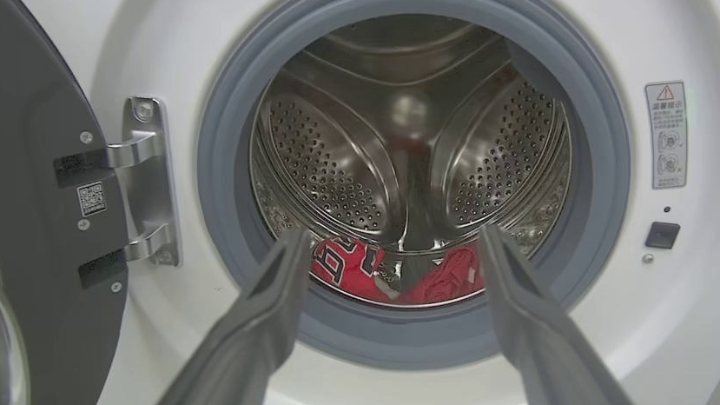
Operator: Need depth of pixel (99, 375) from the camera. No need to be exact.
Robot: 33 centimeters from the camera.
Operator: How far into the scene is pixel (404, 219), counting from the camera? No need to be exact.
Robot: The depth is 76 centimeters.
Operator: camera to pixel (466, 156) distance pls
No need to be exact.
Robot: 70 centimeters.
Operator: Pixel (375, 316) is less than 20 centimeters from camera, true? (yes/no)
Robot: No
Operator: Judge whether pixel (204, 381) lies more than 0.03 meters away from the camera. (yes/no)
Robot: Yes
